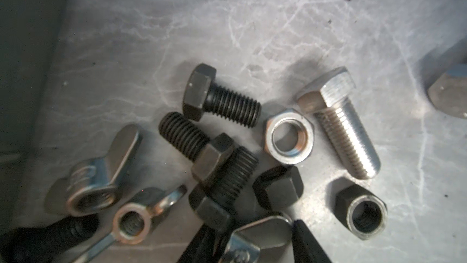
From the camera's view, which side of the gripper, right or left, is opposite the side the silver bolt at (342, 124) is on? Left.
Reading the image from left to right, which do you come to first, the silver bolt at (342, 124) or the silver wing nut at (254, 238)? The silver wing nut.
